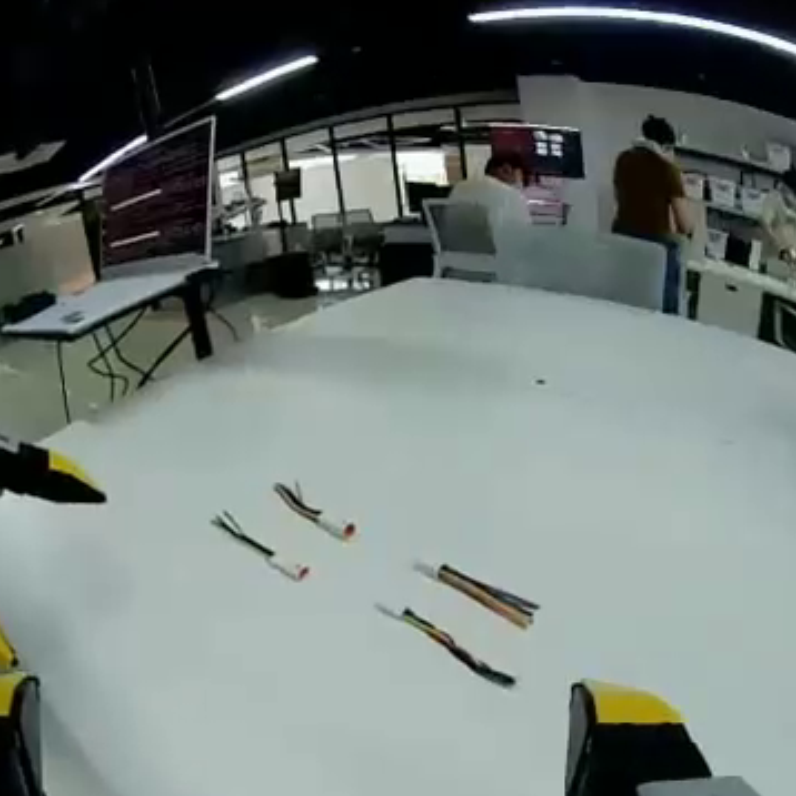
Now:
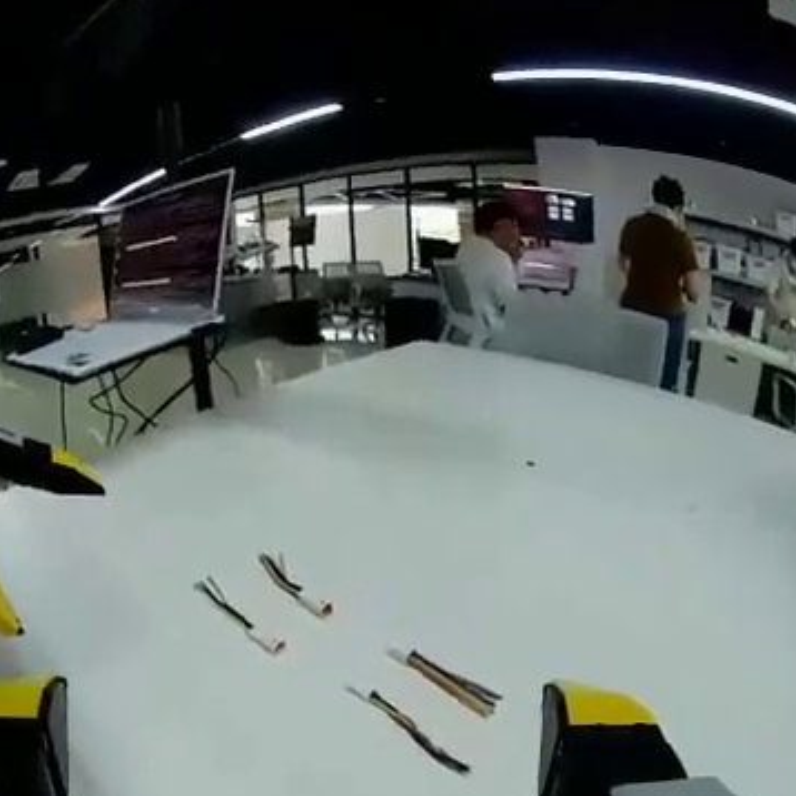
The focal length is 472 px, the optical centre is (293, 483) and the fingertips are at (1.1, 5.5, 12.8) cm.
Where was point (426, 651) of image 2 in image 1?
[455, 565]
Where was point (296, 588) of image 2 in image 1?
[315, 512]
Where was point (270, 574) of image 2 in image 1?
[286, 502]
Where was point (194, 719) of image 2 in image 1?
[217, 654]
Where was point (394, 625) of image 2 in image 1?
[420, 541]
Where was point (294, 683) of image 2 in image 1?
[319, 605]
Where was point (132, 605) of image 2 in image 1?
[144, 549]
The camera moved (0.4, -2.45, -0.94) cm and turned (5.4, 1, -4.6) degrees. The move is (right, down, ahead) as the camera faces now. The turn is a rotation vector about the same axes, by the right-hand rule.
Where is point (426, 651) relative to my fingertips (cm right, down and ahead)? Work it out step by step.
In image 1: (455, 565)
Lens distortion: too large to triangulate
Estimated depth ≈ 28.6 cm
Right of the camera ≈ 8.7 cm
Down from the camera ≈ 11.0 cm
Offset = (right, down, depth) - fingertips = (8.7, 11.0, 28.6) - (1.1, 5.5, 12.8) = (7.6, 5.5, 15.8) cm
Between the fingers? no
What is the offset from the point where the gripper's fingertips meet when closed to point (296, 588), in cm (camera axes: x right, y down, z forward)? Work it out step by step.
In image 1: (315, 512)
Lens distortion: small
Without the rotation = (315, 512) rotated by (-5.4, -1, 4.6) degrees = (303, 558)
Parallax in y = 558 - 588 = -30 px
Pixels from centre = 558 - 483 = 75 px
Depth = (focal length × move down - pixels from centre × move ahead) / parallax = (472 × (-2.45) - 75 × (-0.94)) / (-30) = (-1156.4 - (-70.5)) / (-30) = -1085.9 / (-30) = 36.2 cm
Right of the camera = (x - centre x) × depth / focal length = (296 - 293) × 36.2 / 472 = 0.2 cm
Down from the camera = (y - centre y) × depth / focal length = (588 - 483) × 36.2 / 472 = 8.1 cm
Offset = (right, down, depth) - fingertips = (0.2, 8.1, 36.2) - (1.1, 5.5, 12.8) = (-0.9, 2.6, 23.4) cm
Between the fingers? no
